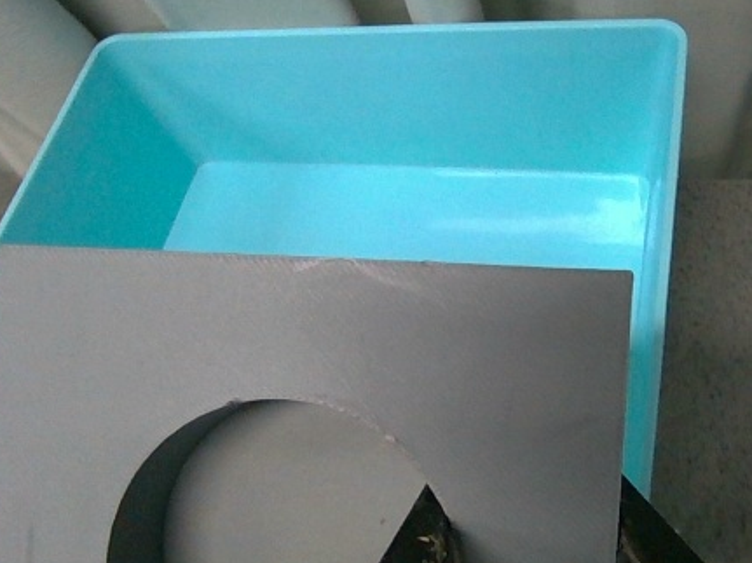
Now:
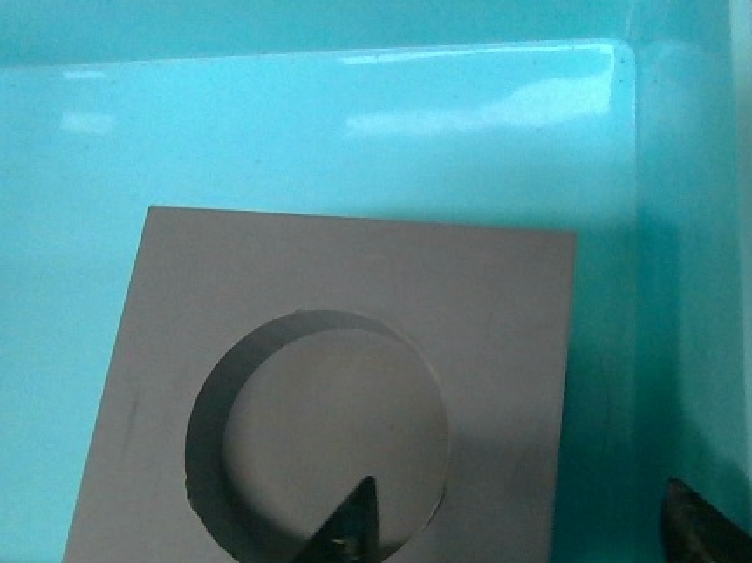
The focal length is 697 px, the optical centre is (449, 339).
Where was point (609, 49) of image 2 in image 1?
[635, 183]
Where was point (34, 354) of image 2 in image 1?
hidden
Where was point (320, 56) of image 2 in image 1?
[461, 171]
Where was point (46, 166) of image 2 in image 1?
[287, 221]
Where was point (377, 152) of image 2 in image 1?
[490, 228]
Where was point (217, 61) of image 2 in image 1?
[398, 169]
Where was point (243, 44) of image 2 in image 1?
[416, 161]
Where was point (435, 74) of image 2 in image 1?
[529, 187]
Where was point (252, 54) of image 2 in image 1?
[420, 167]
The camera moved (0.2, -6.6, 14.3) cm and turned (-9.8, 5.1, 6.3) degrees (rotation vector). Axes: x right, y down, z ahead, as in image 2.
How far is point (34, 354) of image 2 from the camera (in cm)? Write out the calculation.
Match in image 1: hidden, so can't triangulate
Depth by eye ≈ 23.9 cm
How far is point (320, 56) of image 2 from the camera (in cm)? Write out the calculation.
Match in image 1: (461, 171)
Lens distortion: small
Without the rotation = (461, 171) rotated by (9.8, -5.1, -6.3) degrees = (371, 41)
Disparity in x = 371 − 320 = 51 px
Pixels from centre = 371 − 449 = -78 px
Depth = (focal length × move right − pixels from centre × move ahead) ÷ disparity = (697 × 0.2 − (-78) × 14.3) ÷ 51 = (139.4 − (-1115.4)) ÷ 51 = 1254.8 ÷ 51 = 24.6 cm
